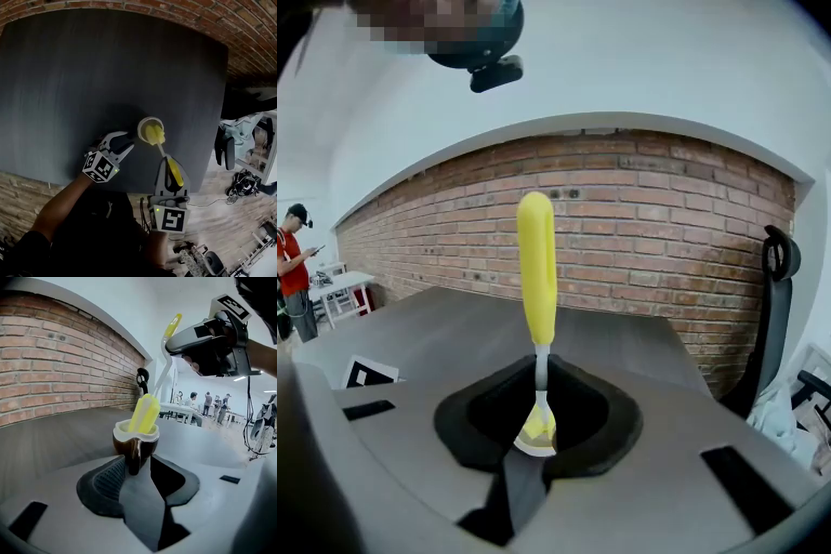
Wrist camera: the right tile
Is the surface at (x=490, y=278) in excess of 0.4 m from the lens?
Yes.

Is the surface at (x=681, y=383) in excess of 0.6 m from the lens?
No.

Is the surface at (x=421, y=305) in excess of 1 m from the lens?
No.

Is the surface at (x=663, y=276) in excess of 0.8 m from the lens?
No.

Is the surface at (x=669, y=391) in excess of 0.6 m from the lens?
No.

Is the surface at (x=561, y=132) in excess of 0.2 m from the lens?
Yes.

